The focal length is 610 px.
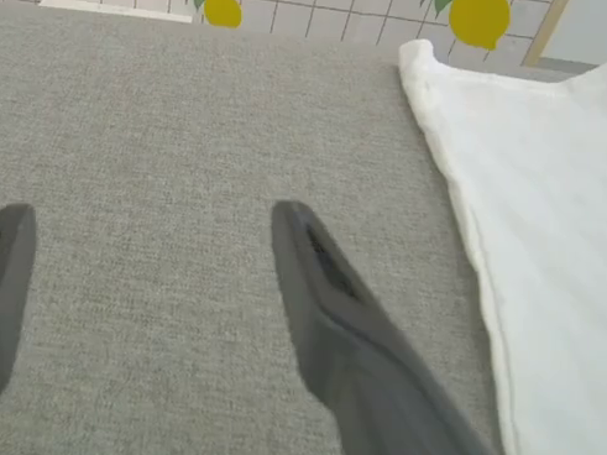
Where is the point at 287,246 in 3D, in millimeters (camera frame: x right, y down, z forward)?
(-3, 3, 101)

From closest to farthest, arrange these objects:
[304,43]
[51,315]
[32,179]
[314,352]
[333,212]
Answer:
1. [314,352]
2. [51,315]
3. [32,179]
4. [333,212]
5. [304,43]

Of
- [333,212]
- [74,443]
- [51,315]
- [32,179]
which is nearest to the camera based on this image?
[74,443]

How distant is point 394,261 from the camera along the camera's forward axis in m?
0.218

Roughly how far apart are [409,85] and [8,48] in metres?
0.200

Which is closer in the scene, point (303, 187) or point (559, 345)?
point (559, 345)

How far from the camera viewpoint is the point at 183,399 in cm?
16.2

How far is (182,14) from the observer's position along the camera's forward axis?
0.832 meters

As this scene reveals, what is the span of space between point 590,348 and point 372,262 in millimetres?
66

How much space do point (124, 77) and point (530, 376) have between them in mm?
199

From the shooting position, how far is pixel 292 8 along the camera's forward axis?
2.766 feet

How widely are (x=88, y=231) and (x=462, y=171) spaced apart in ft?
0.493

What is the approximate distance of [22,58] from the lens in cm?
26.8

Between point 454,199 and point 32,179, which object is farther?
point 454,199

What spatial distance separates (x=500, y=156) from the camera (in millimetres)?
282

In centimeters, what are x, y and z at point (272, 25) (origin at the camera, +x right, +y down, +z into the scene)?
(-4.1, -28.6, 85.3)

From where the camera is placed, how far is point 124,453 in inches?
5.81

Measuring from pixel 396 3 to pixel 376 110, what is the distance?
0.616 meters

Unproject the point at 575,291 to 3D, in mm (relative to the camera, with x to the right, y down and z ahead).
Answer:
(86, 20, 228)

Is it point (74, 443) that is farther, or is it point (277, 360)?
point (277, 360)

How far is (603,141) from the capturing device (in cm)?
31.4

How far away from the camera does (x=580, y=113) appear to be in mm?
333

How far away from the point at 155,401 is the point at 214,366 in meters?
0.020
